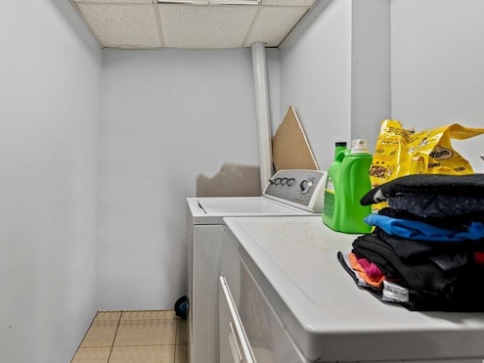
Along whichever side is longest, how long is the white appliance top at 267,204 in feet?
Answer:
A ruler laid along the white appliance top at 267,204 would read about 2.2 ft.
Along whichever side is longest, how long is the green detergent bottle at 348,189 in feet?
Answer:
A ruler laid along the green detergent bottle at 348,189 would read about 1.0 ft.
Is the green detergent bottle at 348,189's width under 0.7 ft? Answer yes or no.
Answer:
yes
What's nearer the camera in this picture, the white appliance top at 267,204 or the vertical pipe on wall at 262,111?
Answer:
Comparing the white appliance top at 267,204 and the vertical pipe on wall at 262,111, the smaller distance from the camera belongs to the white appliance top.
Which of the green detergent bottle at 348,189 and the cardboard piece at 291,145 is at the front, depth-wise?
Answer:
In this photo, of the green detergent bottle at 348,189 and the cardboard piece at 291,145, the one closer to the camera is the green detergent bottle.
